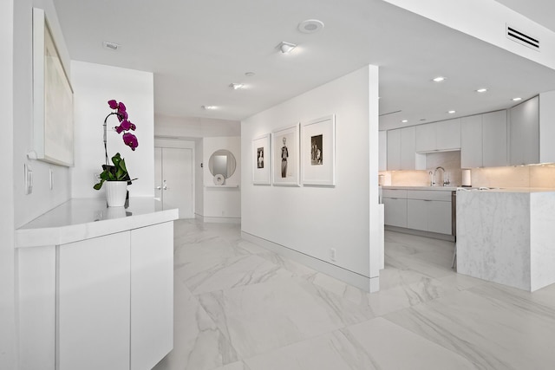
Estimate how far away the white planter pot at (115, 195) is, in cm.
200.8
